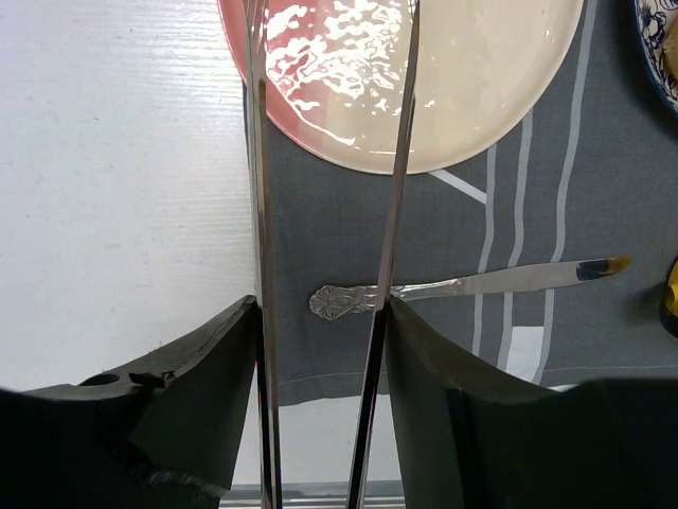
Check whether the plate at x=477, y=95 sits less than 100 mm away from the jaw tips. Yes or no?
no
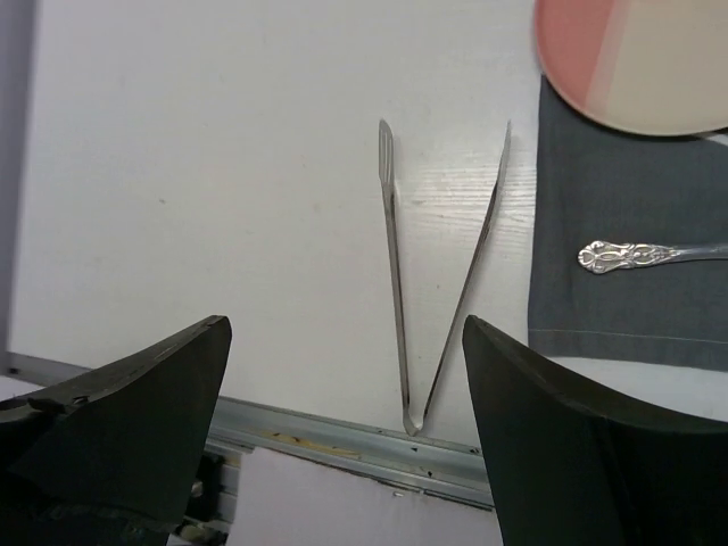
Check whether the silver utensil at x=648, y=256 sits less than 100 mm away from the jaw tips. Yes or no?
no
